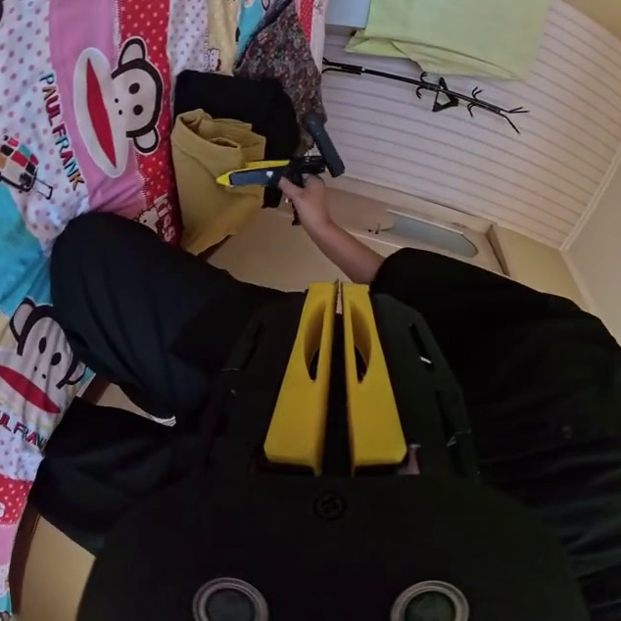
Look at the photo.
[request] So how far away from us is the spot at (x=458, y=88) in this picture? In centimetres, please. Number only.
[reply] 124
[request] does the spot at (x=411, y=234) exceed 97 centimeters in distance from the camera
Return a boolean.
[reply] True
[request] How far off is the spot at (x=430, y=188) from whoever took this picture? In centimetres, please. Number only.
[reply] 192
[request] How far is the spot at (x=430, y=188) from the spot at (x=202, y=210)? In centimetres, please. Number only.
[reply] 202
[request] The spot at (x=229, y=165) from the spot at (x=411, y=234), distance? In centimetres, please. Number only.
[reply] 172
